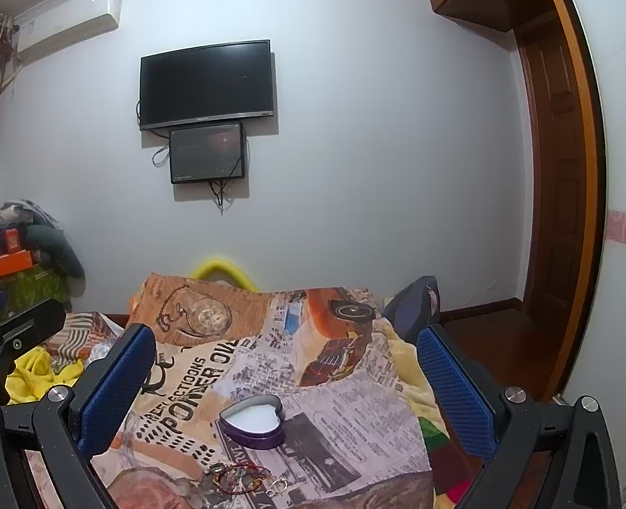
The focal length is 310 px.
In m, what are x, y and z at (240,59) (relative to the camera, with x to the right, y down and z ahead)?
(-0.355, -1.005, 1.342)

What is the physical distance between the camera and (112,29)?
4.027 ft

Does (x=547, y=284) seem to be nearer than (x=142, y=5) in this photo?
No

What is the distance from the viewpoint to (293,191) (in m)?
1.607

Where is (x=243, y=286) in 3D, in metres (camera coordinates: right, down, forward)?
(-0.375, 0.176, 1.649)

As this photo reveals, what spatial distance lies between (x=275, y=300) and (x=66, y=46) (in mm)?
2091

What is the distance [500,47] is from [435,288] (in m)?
1.761

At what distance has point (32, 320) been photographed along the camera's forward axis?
186mm

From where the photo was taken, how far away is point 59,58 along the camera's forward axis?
1197 mm

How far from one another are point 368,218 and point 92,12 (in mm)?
2104

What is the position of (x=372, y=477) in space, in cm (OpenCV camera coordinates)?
(8.1, 27.8, 31.1)

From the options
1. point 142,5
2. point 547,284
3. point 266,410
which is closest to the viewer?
point 266,410

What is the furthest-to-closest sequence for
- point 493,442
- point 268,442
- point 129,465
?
1. point 268,442
2. point 129,465
3. point 493,442

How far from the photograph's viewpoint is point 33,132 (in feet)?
4.212

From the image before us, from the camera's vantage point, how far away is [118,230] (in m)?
1.527

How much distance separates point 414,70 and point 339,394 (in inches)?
69.02

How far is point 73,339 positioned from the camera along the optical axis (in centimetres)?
92.3

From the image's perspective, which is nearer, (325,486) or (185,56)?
(325,486)

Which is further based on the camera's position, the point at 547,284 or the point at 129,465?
the point at 547,284

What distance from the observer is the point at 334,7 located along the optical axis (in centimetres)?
138.5

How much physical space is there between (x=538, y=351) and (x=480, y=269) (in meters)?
0.692

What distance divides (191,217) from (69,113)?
1.084m

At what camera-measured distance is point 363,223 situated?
66.70 inches
